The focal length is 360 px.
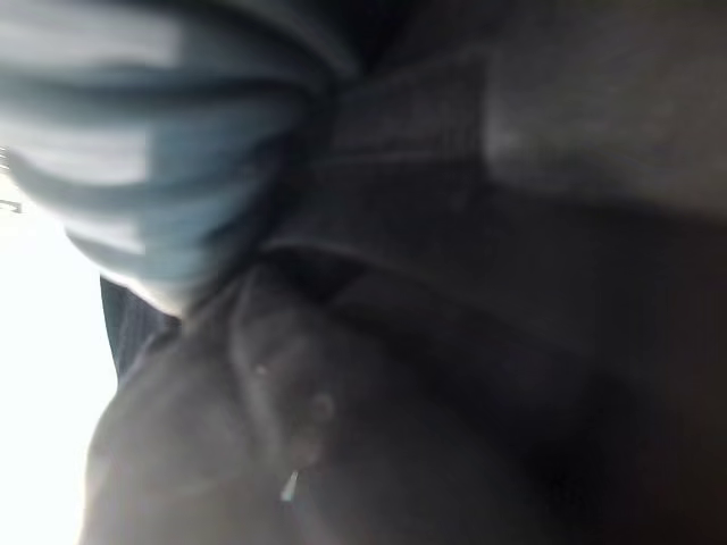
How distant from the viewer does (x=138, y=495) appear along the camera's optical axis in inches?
2.85

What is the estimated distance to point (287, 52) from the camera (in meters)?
0.080

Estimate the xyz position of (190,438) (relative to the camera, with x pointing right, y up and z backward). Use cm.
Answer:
(-3.3, -3.1, -7.6)

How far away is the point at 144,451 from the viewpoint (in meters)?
0.078

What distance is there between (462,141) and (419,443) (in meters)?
0.063

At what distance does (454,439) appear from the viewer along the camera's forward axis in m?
0.063

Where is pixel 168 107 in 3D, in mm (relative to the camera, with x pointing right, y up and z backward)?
(-38, 39, -76)

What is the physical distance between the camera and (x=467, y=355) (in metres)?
0.074

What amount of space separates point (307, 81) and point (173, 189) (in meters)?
0.041

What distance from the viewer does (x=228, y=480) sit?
69mm

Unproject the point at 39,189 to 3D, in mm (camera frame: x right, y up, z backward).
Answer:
(-71, 23, -83)

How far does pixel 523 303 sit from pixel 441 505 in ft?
0.134

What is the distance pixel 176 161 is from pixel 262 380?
5.4 cm

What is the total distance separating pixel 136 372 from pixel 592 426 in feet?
0.328

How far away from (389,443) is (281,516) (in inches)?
0.87

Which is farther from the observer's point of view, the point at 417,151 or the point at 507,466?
the point at 417,151

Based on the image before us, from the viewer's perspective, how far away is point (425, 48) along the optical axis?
3.24 inches

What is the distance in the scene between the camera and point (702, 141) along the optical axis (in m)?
0.053

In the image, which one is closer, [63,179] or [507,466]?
[507,466]

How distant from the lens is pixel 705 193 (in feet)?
0.174

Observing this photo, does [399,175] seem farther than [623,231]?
Yes
